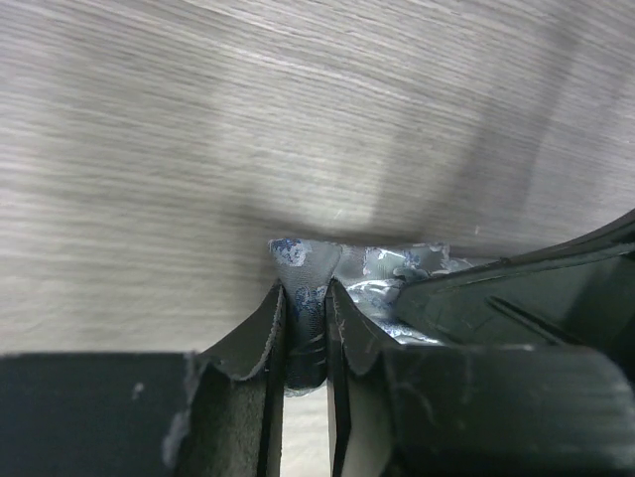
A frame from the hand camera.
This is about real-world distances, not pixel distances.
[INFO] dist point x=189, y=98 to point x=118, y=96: 0.02 meters
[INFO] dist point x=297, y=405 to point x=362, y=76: 0.15 meters
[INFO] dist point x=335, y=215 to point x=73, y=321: 0.11 meters
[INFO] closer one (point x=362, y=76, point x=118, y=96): Point x=118, y=96
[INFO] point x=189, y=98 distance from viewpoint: 0.14 meters
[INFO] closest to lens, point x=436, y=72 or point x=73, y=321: Point x=73, y=321
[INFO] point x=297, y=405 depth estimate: 0.18 meters
